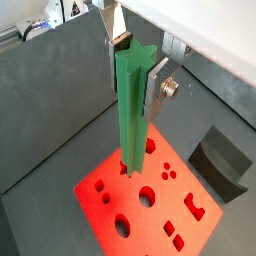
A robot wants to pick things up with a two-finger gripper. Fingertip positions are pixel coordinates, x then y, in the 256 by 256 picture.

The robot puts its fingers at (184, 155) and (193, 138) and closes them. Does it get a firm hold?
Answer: No

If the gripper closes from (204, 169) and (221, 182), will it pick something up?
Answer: No

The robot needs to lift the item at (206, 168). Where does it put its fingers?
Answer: [[216, 193], [224, 170]]

